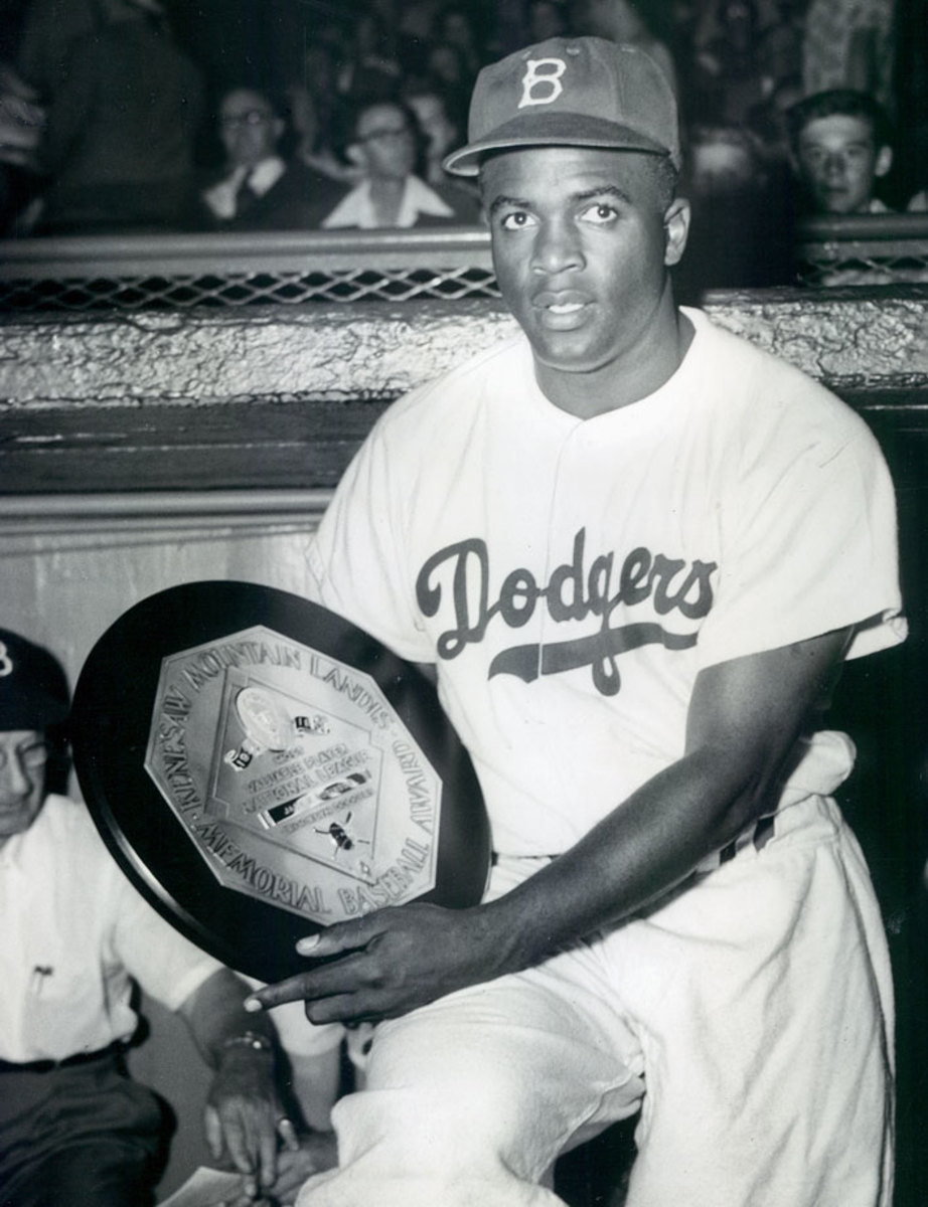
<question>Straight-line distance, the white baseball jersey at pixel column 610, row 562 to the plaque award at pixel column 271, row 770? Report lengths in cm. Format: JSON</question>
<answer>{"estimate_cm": 33.2}</answer>
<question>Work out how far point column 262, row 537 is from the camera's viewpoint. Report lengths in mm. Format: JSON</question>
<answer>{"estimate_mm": 1997}</answer>
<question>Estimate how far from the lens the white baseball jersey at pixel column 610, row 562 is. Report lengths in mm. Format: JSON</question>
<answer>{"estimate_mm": 1626}</answer>
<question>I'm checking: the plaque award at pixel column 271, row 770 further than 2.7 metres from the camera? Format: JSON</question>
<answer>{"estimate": false}</answer>
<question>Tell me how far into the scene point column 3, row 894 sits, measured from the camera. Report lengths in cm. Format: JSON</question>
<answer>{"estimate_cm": 194.6}</answer>
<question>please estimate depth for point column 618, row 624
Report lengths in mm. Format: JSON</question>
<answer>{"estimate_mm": 1625}</answer>
